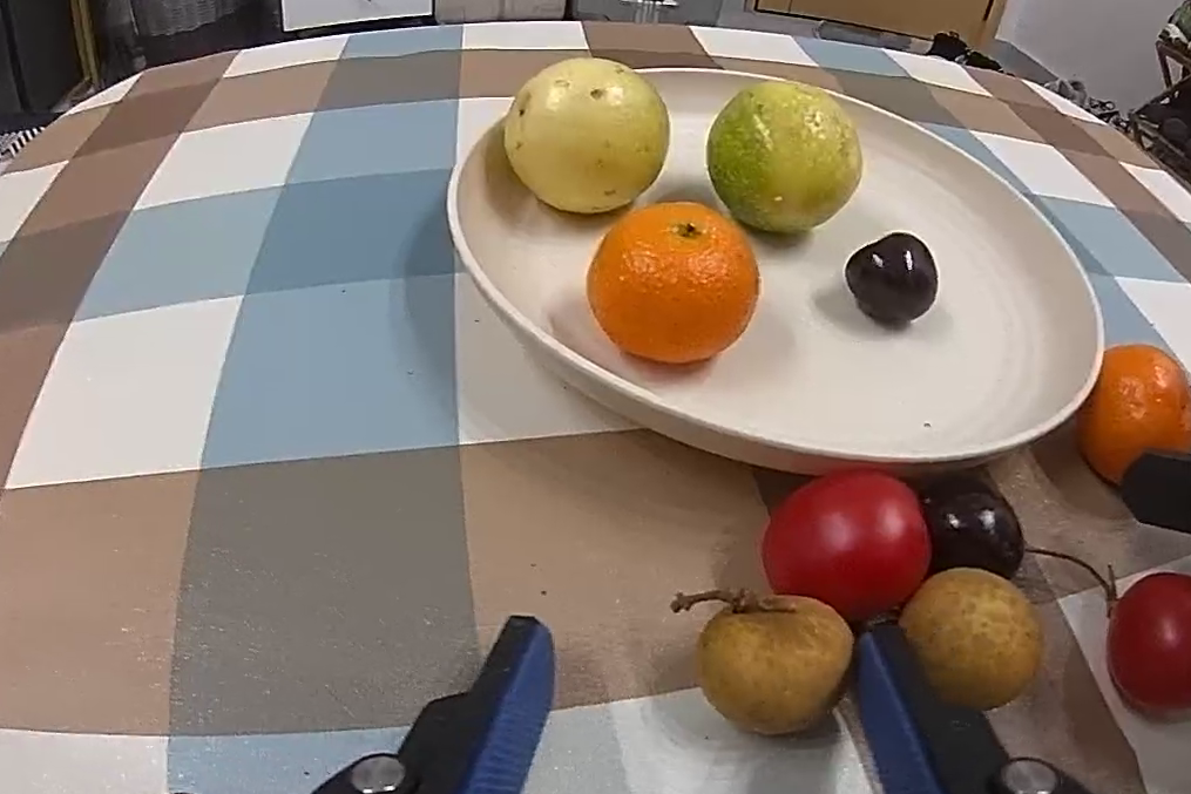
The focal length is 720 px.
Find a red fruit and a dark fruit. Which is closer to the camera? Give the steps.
Red fruit: pixel (850, 542), depth ≈ 14.9 cm
Dark fruit: pixel (888, 277), depth ≈ 22.3 cm
Depths: 14.9 < 22.3
Closer to the camera: red fruit
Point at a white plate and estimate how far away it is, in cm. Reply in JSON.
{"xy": [824, 388], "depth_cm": 21.4}
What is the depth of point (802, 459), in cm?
16.4
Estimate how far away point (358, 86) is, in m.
0.312
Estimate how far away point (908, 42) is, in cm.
232.0
